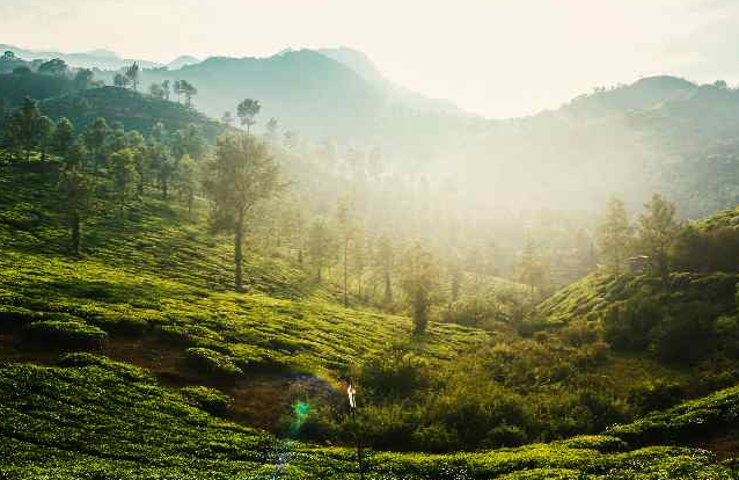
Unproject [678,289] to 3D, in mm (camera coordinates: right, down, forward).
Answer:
(51834, 8287, 74399)

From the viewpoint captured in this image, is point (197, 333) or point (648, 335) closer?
point (197, 333)

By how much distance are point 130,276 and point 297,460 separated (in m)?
51.6

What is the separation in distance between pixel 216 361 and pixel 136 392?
30.9ft

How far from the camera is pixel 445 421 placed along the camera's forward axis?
1517 inches

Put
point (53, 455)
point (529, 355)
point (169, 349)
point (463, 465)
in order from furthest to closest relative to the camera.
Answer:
point (529, 355)
point (169, 349)
point (463, 465)
point (53, 455)

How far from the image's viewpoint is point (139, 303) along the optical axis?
54379mm

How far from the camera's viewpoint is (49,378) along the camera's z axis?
32.4 metres

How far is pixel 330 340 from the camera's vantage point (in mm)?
60868

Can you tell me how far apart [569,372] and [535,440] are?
71.4ft

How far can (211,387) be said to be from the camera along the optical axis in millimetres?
39858

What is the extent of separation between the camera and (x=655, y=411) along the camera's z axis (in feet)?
126

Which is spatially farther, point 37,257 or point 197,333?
point 37,257

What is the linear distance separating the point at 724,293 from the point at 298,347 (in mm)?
63247

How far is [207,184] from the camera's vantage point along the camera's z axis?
265 ft

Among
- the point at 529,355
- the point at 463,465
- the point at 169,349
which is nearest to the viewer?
the point at 463,465

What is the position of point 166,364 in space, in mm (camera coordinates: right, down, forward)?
(-18312, 11231, 41869)

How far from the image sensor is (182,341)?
47.2m

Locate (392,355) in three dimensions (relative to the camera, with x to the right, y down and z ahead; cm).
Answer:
(262, 1316, 5201)

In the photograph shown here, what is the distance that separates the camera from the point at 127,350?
42.3m

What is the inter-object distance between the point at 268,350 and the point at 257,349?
1133 mm

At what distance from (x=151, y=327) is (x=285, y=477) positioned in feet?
91.7

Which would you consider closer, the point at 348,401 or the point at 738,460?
the point at 738,460
